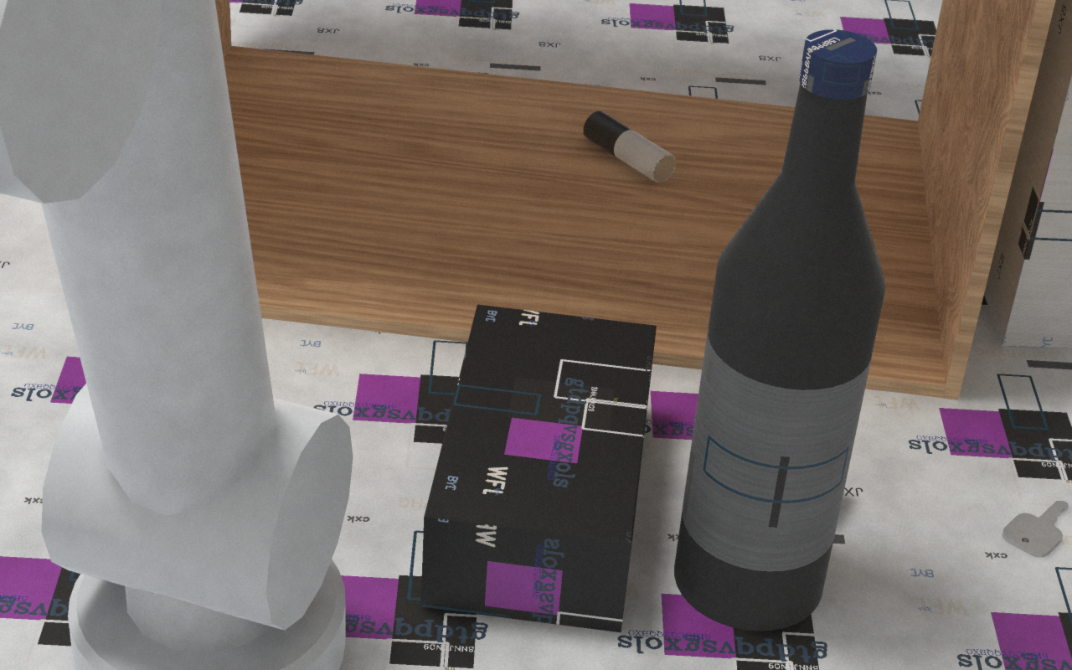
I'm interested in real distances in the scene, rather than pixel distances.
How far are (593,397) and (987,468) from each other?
0.234 m

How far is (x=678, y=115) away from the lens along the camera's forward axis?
4.356ft

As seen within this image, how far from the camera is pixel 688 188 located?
1.248 metres

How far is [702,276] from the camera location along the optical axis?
3.821 feet

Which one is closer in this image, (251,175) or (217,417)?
(217,417)

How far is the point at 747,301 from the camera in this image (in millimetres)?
829

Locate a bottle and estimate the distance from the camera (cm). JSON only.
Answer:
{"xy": [785, 364], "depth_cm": 83.5}

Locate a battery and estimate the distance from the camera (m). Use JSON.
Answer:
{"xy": [629, 146], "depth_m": 1.254}

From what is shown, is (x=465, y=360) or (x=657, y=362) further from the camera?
(x=657, y=362)

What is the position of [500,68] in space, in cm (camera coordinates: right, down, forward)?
(-2.6, -19.6, 138.6)

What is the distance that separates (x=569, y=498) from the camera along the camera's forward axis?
2.984 feet

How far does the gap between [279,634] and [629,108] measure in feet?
1.920

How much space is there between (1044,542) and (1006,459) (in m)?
0.071

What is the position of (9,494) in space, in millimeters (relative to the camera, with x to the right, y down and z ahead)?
(-272, 82, 977)

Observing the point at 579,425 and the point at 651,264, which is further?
the point at 651,264

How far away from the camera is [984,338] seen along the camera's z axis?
1145mm

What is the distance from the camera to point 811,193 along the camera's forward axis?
31.85 inches

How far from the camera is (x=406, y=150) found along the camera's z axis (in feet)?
4.152

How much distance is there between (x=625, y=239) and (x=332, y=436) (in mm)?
404
